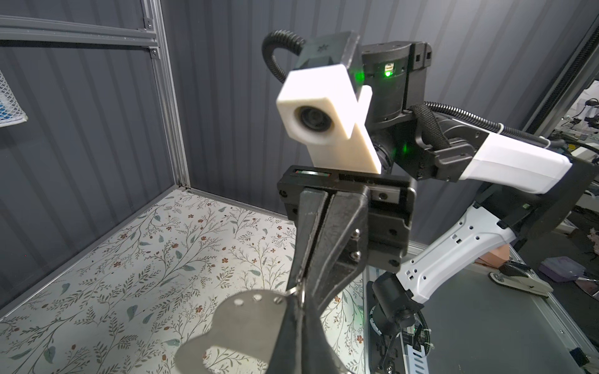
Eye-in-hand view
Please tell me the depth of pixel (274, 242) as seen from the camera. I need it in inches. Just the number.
25.7
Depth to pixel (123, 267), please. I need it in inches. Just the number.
20.5
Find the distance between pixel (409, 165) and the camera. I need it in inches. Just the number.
8.9
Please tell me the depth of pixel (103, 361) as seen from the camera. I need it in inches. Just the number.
14.9
